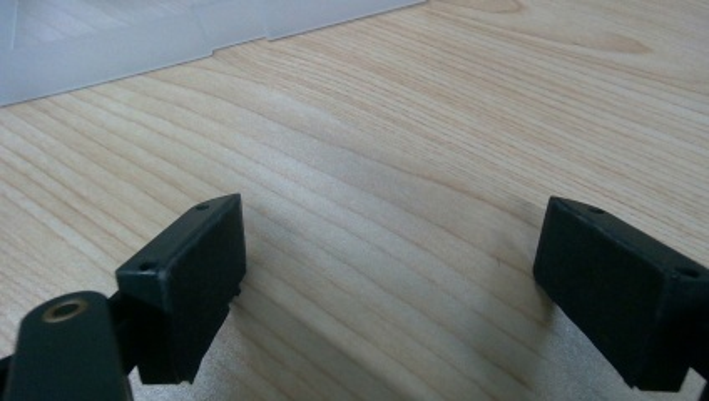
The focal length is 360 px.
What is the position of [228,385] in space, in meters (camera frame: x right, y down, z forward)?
(-0.030, 0.045, 0.087)

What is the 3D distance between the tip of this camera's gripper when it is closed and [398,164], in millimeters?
19

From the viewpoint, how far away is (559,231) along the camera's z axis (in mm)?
80

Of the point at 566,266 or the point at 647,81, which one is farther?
the point at 647,81

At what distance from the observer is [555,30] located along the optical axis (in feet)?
0.48

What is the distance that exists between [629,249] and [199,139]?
120mm

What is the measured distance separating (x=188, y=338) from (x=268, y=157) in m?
0.07

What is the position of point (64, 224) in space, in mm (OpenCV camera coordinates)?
(-86, 7, 107)

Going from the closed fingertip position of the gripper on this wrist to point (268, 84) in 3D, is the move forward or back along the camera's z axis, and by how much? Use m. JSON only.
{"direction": "forward", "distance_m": 0.021}

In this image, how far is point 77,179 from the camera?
115 millimetres

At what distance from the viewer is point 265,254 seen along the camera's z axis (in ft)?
0.34

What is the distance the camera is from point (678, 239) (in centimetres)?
10.4

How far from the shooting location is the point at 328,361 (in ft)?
0.29

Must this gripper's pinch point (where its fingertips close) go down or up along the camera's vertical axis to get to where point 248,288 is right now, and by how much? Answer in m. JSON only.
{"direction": "down", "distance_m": 0.017}

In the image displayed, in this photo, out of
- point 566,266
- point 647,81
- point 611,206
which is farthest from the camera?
point 647,81

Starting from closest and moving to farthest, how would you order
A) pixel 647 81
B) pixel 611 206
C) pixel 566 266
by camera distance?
pixel 566 266 → pixel 611 206 → pixel 647 81

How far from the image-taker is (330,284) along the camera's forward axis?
0.10m

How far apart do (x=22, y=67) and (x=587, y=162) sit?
0.21 metres

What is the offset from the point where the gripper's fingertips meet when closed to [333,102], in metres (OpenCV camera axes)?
(-0.016, -0.041, 0.016)

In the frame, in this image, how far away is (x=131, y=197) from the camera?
4.39 inches

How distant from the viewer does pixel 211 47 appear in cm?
14.2

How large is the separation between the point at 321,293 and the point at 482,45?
113mm

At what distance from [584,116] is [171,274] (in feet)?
0.44

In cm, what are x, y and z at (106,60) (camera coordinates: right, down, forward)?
(-9.5, -5.4, 13.9)

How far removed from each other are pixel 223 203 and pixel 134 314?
3.0 centimetres

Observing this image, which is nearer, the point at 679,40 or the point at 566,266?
the point at 566,266

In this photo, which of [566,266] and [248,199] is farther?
[248,199]
